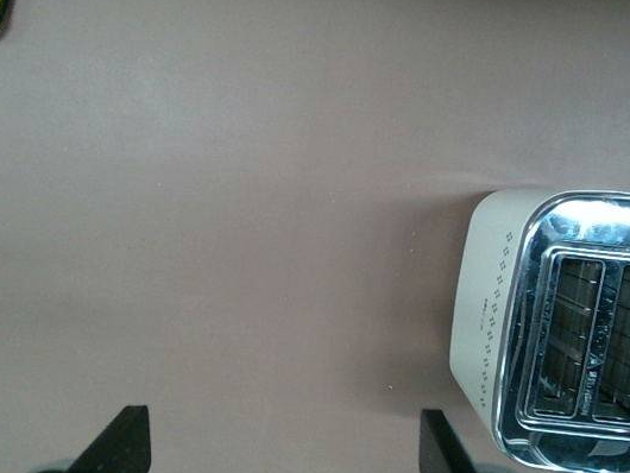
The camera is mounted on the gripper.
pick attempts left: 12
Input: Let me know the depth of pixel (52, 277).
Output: ~0.580 m
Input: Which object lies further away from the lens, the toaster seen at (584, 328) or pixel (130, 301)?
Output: pixel (130, 301)
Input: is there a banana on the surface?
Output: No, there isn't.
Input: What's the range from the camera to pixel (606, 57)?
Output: ~0.530 m
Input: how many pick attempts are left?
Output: There are 12 pick attempts left.
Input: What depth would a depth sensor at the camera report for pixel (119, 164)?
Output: ~0.563 m
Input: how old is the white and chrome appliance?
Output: I can't tell its age from a photo.
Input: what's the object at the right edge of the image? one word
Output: Toaster
